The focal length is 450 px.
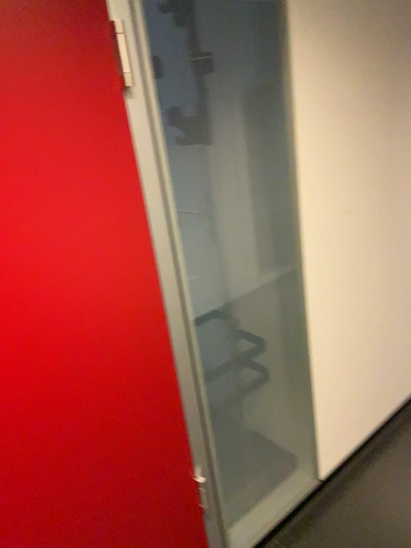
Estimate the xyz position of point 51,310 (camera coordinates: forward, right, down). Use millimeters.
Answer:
(914, -308, 85)

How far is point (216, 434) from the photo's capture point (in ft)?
4.43

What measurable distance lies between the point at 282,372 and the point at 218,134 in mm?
852

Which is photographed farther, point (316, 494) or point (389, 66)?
point (316, 494)

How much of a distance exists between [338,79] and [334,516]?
4.91 feet

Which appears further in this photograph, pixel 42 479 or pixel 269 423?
pixel 269 423

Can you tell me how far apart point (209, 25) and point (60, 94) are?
787 millimetres

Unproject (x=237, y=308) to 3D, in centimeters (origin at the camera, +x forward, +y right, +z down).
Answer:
(156, 11, 14)

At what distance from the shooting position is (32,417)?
3.04 feet

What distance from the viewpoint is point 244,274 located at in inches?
66.9

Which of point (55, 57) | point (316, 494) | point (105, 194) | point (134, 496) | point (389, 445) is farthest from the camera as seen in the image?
point (389, 445)

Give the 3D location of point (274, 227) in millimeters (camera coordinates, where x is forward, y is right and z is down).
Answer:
(1457, 223, -132)

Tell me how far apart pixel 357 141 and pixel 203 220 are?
2.19ft

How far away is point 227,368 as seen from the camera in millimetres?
1311

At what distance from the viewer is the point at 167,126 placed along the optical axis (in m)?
1.72

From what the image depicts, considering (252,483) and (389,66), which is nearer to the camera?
(252,483)

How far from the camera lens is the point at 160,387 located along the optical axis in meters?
1.12

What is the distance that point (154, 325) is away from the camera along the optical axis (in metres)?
1.07

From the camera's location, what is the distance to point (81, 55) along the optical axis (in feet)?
2.84

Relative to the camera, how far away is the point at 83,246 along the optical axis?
3.04 feet

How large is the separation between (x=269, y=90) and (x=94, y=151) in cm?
60

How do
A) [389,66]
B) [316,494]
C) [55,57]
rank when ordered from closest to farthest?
[55,57] < [389,66] < [316,494]

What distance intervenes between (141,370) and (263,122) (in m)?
0.78
